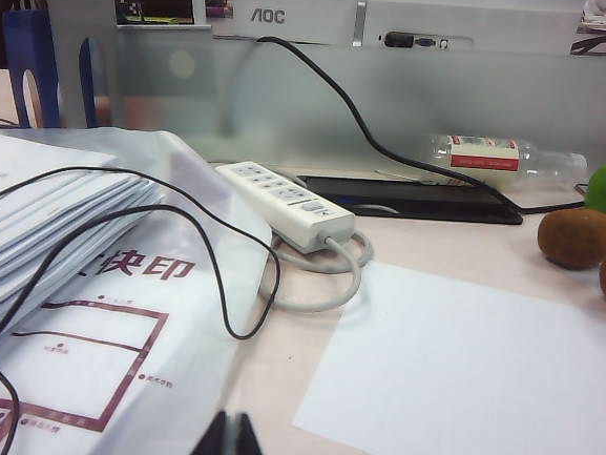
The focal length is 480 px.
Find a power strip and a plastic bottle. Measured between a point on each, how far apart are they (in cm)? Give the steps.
Power strip: pixel (304, 218), depth: about 44.3 cm
Plastic bottle: pixel (502, 162), depth: about 59.2 cm
Gap across the image: about 26.3 cm
Depth gap = 59.2 - 44.3 = 14.9 cm
Total distance = sqrt(gap across the image^2 + depth gap^2) = sqrt(26.3^2 + 14.9^2) = 30.2 cm
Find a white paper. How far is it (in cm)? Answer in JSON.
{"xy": [453, 379], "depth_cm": 32.7}
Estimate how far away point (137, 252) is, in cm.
39.7
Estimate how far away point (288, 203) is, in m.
0.47
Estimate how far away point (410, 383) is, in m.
0.32
